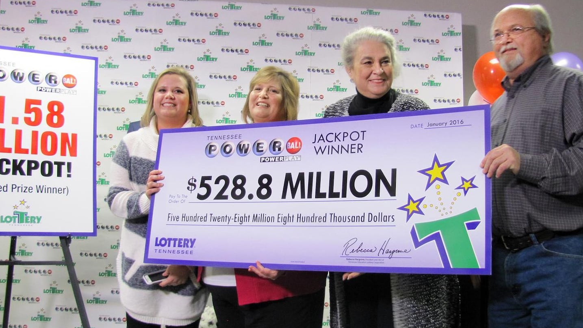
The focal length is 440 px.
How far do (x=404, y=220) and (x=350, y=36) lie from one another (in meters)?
0.79

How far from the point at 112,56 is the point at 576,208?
334cm

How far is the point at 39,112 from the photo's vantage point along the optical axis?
2.24 meters

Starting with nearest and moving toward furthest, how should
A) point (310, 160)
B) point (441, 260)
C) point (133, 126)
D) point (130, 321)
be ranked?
1. point (441, 260)
2. point (310, 160)
3. point (130, 321)
4. point (133, 126)

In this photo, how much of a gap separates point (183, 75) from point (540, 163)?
1.52m

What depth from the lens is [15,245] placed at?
7.69 ft

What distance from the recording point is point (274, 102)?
1768 mm

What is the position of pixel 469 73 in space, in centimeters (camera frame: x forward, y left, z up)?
(396, -161, 82)

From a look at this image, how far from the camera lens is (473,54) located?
156 inches

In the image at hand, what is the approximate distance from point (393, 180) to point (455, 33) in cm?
272

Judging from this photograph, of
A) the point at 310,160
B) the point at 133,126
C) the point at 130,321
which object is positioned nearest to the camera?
the point at 310,160

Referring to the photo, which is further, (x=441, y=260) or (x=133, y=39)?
(x=133, y=39)

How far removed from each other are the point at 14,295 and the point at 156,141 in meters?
2.28

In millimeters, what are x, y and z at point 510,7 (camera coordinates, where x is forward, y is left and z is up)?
(1632, -812, 583)

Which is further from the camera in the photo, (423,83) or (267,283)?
(423,83)

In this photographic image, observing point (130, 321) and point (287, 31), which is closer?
point (130, 321)

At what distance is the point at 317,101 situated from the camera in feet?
11.8

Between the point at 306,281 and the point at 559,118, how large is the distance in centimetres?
99

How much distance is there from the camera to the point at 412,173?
141 cm

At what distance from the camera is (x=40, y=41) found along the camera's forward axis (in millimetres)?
3518

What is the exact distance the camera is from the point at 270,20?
3648mm

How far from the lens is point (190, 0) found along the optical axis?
143 inches

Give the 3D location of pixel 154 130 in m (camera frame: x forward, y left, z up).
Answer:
(2.03, 0.64, 0.16)
